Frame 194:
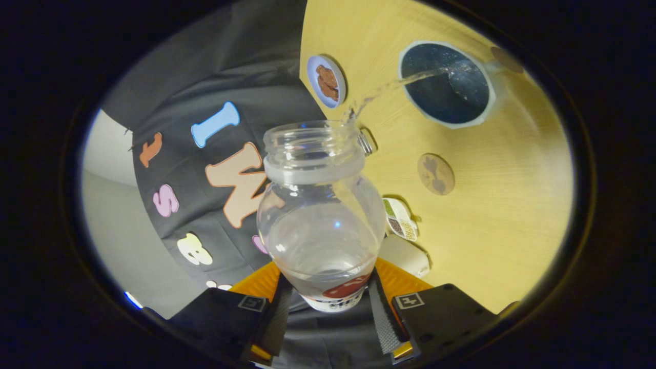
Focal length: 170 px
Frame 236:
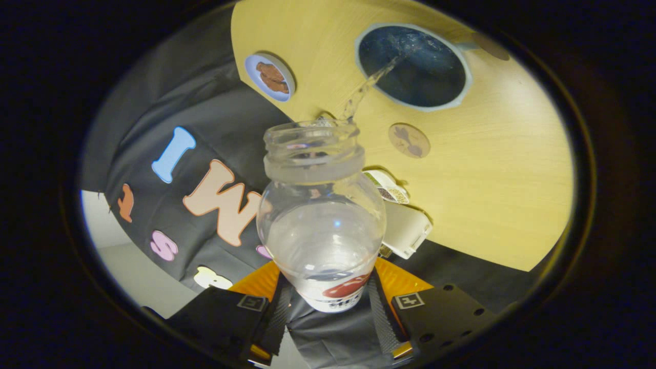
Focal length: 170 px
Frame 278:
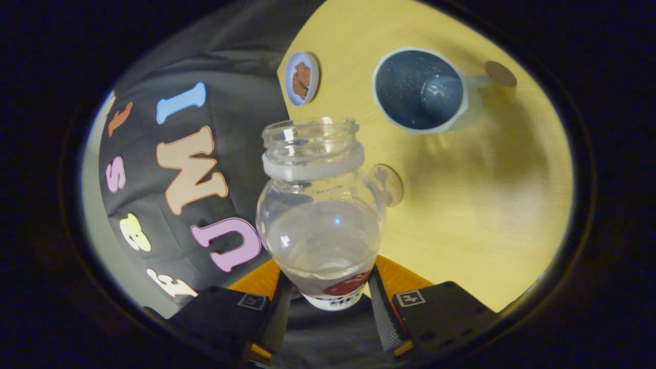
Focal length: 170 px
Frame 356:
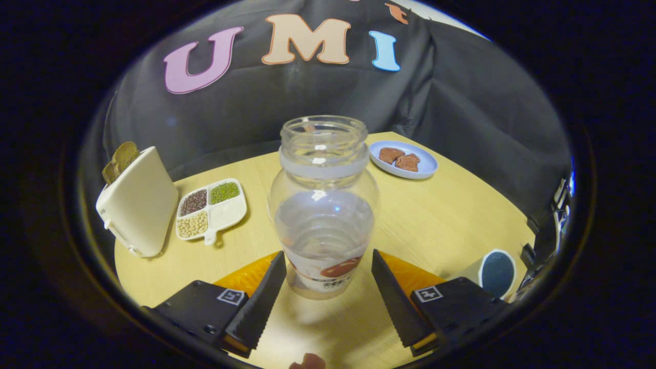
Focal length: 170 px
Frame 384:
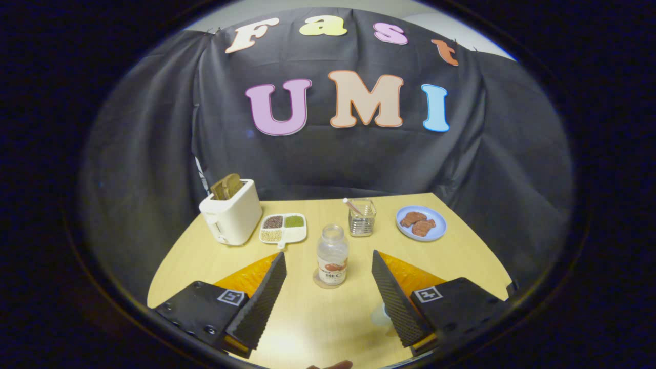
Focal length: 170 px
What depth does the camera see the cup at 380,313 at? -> Looks like 25.0 cm.
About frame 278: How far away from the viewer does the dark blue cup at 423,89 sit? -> The depth is 14.0 cm.
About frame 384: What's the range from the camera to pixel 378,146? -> Approximately 73.0 cm.
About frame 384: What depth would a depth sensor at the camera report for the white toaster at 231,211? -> That's 37.9 cm.
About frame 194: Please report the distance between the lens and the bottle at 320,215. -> 7.1 cm, roughly.
